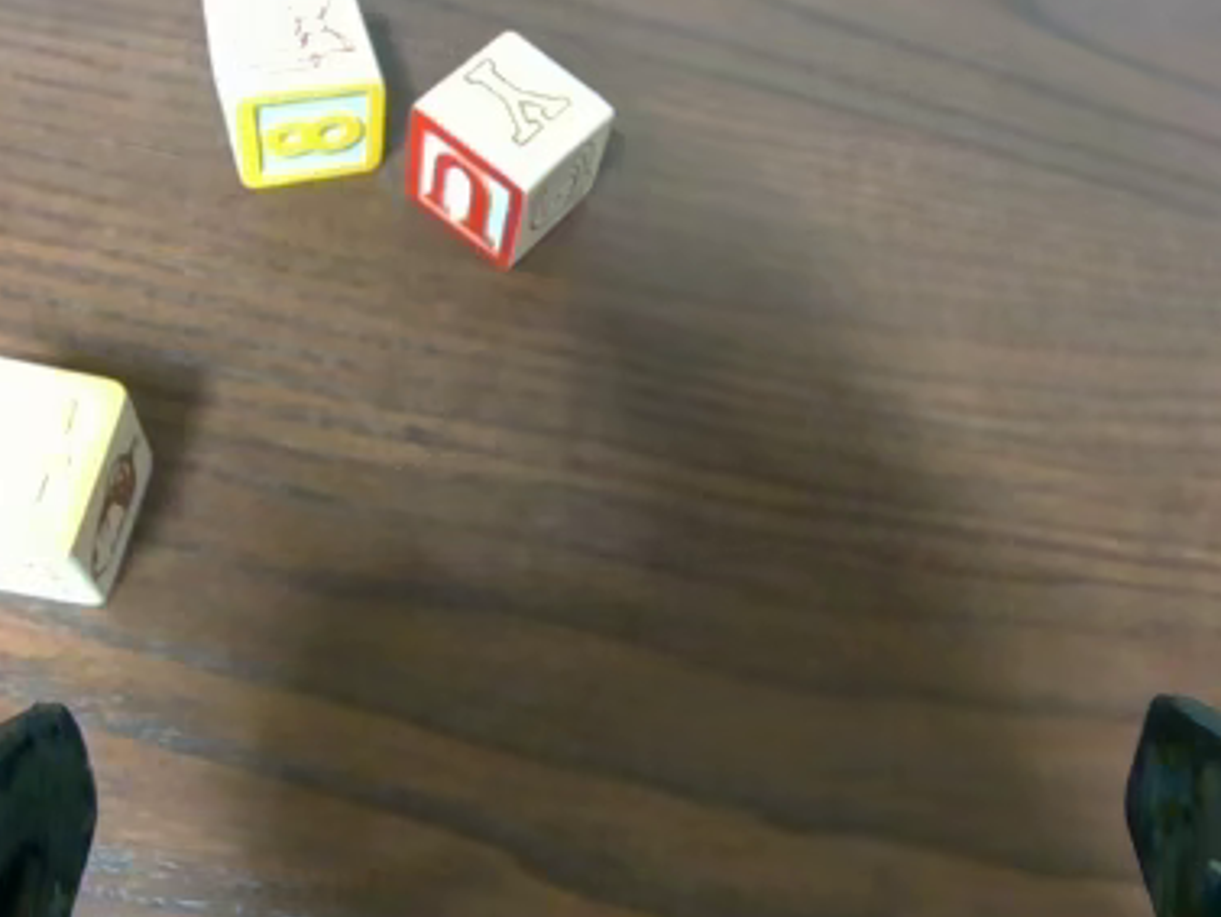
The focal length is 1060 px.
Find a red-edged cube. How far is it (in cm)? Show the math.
Pixel: (506, 147)
Edge pixels: (442, 223), (566, 69)
Size in pixels = sqrt((566 - 442)**2 + (223 - 69)**2) = 198 px
True size ~ 4.1 cm
Distance = focal length * true size / size in pixels = 1060 * 4.1 / 198 = 21.9 cm
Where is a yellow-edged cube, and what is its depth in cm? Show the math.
Pixel: (293, 72)
Edge pixels: (219, 87), (380, 65)
Size in pixels = sqrt((380 - 219)**2 + (87 - 65)**2) = 162 px
True size ~ 3.1 cm
Distance = focal length * true size / size in pixels = 1060 * 3.1 / 162 = 20.3 cm
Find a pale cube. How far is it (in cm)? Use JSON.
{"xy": [14, 474], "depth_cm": 15.8}
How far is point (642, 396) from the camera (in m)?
0.224
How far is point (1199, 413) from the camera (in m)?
0.255
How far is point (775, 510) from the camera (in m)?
0.219
